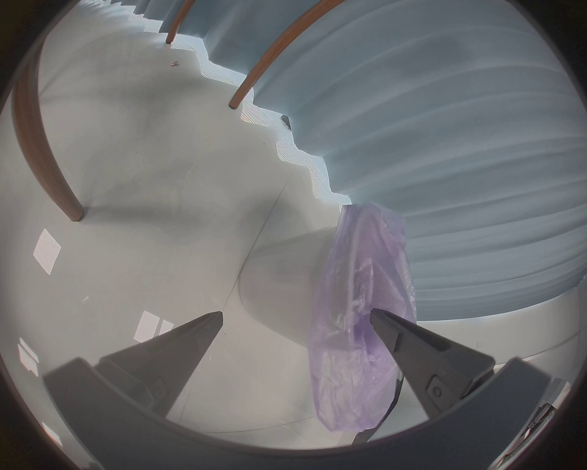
I want to know how far the point at (417, 269) is from the point at (281, 340). I need it in centimeters. A rough figure will do.
85 cm

How much farther away does the point at (417, 269) sit than the point at (281, 340) in centimeters? A rough figure will do.
42 cm

what is distance between the point at (181, 220) and the point at (250, 180)
I need it in centimeters. A rough figure will do.
18 cm

